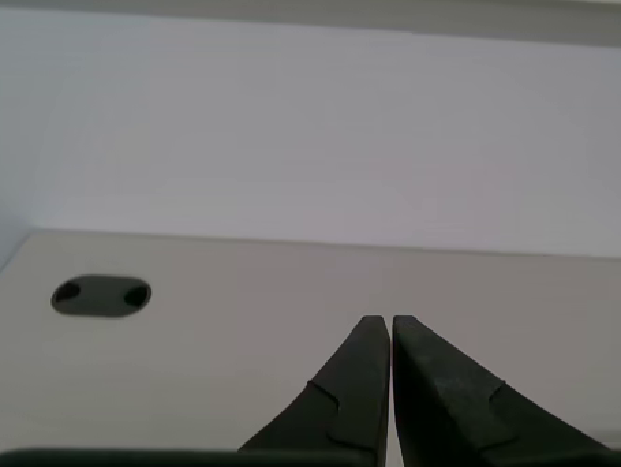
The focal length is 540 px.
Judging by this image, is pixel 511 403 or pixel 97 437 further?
pixel 97 437

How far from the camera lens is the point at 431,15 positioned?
0.475 meters

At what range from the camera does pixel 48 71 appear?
0.508 metres

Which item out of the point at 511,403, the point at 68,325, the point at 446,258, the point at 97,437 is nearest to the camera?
the point at 511,403

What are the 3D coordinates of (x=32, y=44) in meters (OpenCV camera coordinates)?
(-0.249, -0.169, 0.493)

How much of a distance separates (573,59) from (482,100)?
90mm

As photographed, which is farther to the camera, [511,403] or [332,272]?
[332,272]

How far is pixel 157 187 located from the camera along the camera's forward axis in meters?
0.584

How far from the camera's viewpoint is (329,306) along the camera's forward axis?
1.804 feet

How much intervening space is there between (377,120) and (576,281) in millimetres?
294

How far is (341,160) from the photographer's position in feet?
1.849

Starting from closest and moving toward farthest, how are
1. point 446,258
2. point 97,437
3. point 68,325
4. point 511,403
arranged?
point 511,403
point 97,437
point 68,325
point 446,258

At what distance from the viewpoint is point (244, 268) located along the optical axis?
595 millimetres

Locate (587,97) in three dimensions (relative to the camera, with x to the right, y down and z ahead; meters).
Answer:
(0.274, -0.135, 0.519)

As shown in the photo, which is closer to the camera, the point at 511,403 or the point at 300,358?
the point at 511,403

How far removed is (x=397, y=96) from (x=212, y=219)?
245mm

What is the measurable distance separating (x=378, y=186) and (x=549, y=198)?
0.635 feet

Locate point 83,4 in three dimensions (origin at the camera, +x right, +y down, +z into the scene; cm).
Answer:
(-19.4, -19.6, 47.1)

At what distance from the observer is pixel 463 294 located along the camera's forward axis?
0.569 metres

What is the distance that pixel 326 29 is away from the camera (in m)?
0.483

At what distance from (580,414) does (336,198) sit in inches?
12.55

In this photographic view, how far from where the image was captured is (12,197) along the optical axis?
0.594 meters

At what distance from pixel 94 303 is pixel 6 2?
28.1 centimetres
